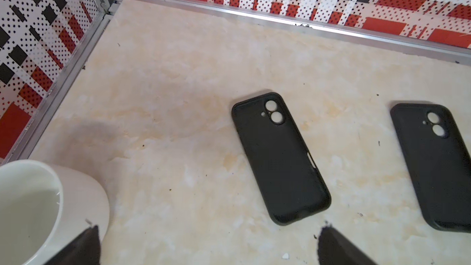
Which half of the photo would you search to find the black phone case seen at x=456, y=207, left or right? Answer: right
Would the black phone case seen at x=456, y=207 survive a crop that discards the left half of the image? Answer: yes
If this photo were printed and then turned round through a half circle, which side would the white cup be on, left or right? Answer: right
